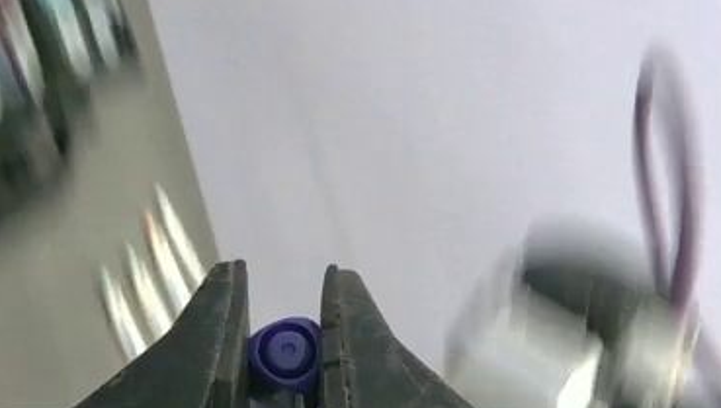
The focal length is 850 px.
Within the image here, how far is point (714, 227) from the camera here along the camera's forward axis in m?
0.717

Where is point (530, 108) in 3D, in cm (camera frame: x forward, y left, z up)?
(73.1, -14.3, 8.2)

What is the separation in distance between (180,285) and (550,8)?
38.2 centimetres

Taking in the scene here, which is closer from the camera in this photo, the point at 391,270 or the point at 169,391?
the point at 169,391

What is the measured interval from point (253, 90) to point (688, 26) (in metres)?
0.372

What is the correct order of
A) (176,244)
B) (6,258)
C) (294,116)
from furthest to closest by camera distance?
(294,116), (176,244), (6,258)

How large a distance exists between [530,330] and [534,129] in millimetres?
493

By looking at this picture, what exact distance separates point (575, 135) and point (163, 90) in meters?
0.358

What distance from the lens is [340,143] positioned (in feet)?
2.499

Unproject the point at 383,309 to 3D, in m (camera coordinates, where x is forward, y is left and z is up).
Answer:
(0.773, -0.020, -0.095)

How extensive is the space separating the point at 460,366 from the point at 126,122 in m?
0.464

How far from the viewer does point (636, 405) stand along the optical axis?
0.265 metres

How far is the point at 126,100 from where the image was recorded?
2.187 ft

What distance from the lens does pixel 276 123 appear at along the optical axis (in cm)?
76.9

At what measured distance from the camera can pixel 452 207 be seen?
0.752 m

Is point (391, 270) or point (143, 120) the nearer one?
point (143, 120)

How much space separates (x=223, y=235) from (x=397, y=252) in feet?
0.536

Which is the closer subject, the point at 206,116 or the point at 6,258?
the point at 6,258

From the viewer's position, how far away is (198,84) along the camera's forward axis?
77.7 cm

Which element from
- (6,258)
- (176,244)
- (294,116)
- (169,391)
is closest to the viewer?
(169,391)

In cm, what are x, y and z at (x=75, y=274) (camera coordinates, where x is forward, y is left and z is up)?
(53.7, 18.6, -4.6)

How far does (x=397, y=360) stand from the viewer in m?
0.100

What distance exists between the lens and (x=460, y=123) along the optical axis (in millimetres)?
743
